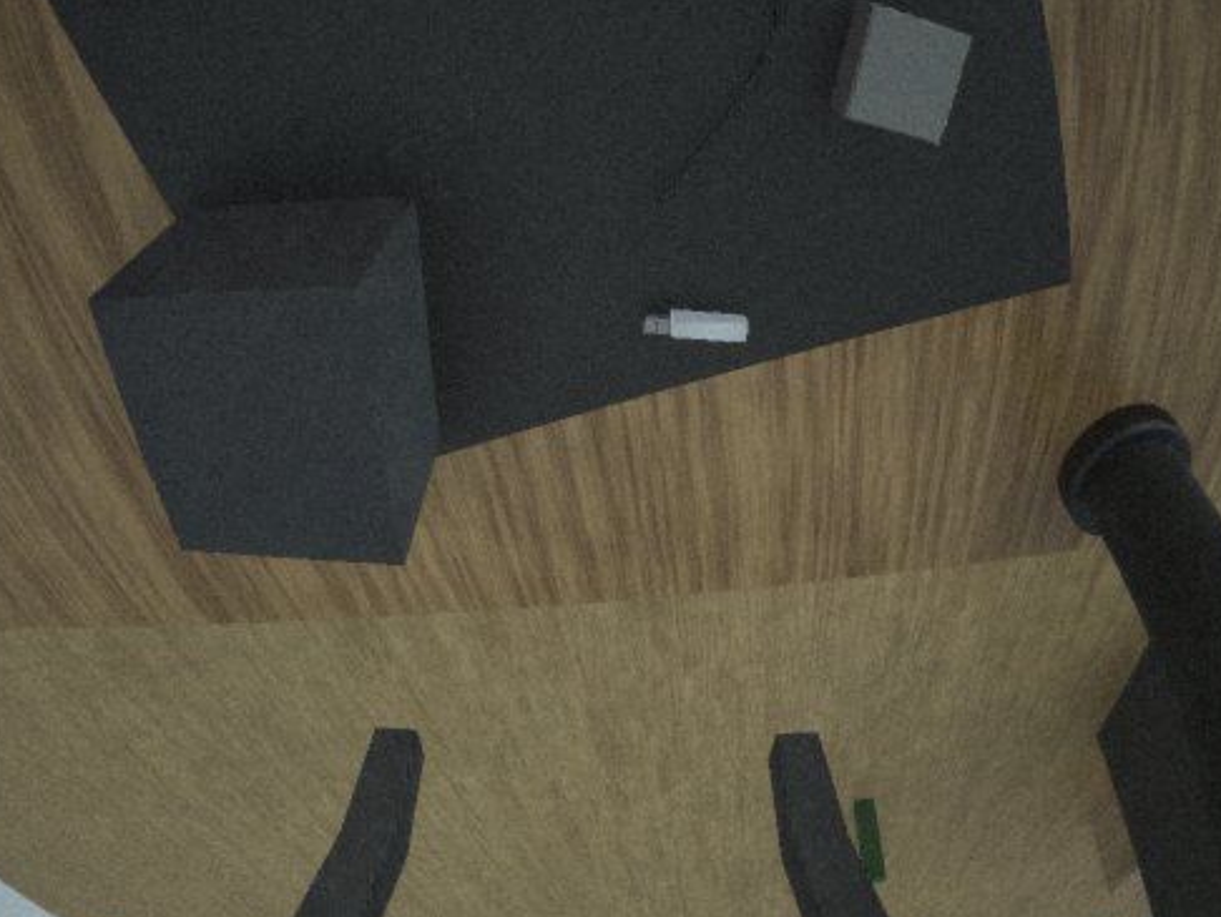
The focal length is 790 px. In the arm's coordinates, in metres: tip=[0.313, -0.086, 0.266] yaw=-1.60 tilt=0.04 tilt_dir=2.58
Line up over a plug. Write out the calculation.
Plug: at (697, 325)
Where the gripper would land: (613, 204)
Gap right in the image ≈ 0.040 m
Gap up in the image ≈ -0.054 m
Image right, in the arm's axes = (cos(yaw), sin(yaw)) = (cos(-1.60), sin(-1.60)) = (-0.029, -1.000)
Image up, in the arm's axes = (-sin(yaw), cos(yaw)) = (1.000, -0.029)
Move = gap right × image right + gap up × image up = 0.040 × (-0.029, -1.000) + (-0.054) × (1.000, -0.029) = (-0.055, -0.038) m
Target = tip + move = (0.313, -0.086) + (-0.055, -0.038) = (0.258, -0.124) m
Distance to move = √((-0.055)² + (-0.038)²) = 0.067 m
Lined up before moving (within 0.02 m)? 0.067 ≥ 0.02, so no
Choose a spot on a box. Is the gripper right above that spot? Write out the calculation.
Box: at (280, 378)
Where the gripper would land: (613, 204)
Gap right in the image ≈ -0.124 m
Gap up in the image ≈ -0.031 m
Image right, in the arm's axes = (cos(yaw), sin(yaw)) = (cos(-1.60), sin(-1.60)) = (-0.029, -1.000)
Image up, in the arm's axes = (-sin(yaw), cos(yaw)) = (1.000, -0.029)
Move = gap right × image right + gap up × image up = -0.124 × (-0.029, -1.000) + (-0.031) × (1.000, -0.029) = (-0.027, 0.125) m
Target = tip + move = (0.313, -0.086) + (-0.027, 0.125) = (0.286, 0.039) m
Distance to move = √((-0.027)² + 0.125²) = 0.128 m
Lined up (within 0.02 m)? 0.128 ≥ 0.02, so no
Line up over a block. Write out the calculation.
Block: at (898, 71)
Where the gripper would land: (613, 204)
Gap right in the image ≈ 0.111 m
Gap up in the image ≈ 0.072 m
Image right, in the arm's axes = (cos(yaw), sin(yaw)) = (cos(-1.60), sin(-1.60)) = (-0.029, -1.000)
Image up, in the arm's axes = (-sin(yaw), cos(yaw)) = (1.000, -0.029)
Move = gap right × image right + gap up × image up = 0.111 × (-0.029, -1.000) + 0.072 × (1.000, -0.029) = (0.069, -0.113) m
Target = tip + move = (0.313, -0.086) + (0.069, -0.113) = (0.382, -0.199) m
Distance to move = √(0.069² + (-0.113)²) = 0.132 m
Lined up before moving (within 0.02 m)? 0.132 ≥ 0.02, so no
